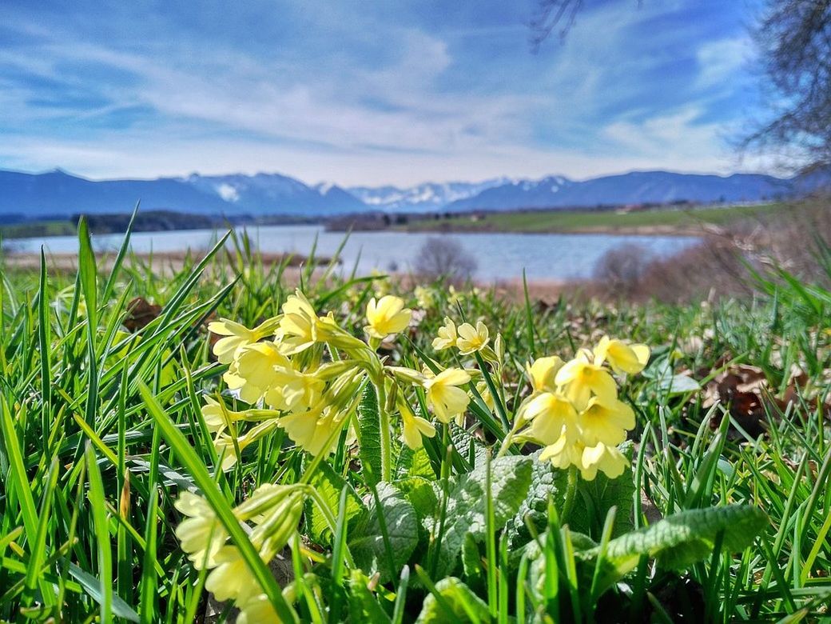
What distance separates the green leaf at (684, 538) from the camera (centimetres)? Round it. approx. 28 cm
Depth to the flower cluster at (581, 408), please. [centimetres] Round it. approx. 29 cm
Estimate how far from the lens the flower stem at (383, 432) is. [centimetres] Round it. approx. 29 cm
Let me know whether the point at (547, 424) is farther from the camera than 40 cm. no
